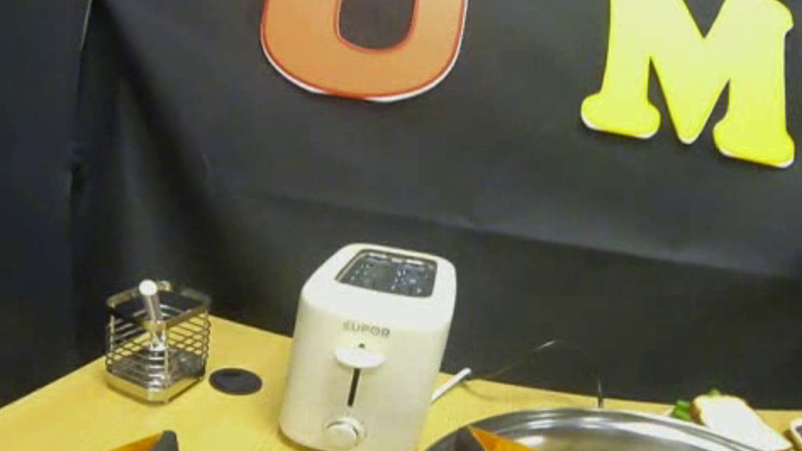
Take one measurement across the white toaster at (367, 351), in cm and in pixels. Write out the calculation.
Physical span ≈ 10.6 cm
Edge pixels: (294, 337), (440, 366)
Span in the image = √((440 − 294)² + (366 − 337)²) = 149 px
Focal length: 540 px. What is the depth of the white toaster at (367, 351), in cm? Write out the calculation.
Distance = focal length × physical span ÷ span in the image = 540 × 10.6 ÷ 149 = 38.4 cm
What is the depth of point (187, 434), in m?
0.37
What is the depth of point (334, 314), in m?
0.36
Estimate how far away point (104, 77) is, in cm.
68.1
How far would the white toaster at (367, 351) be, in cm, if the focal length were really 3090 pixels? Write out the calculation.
Distance = focal length × physical span ÷ span in the image = 3090 × 10.6 ÷ 149 = 219.8 cm
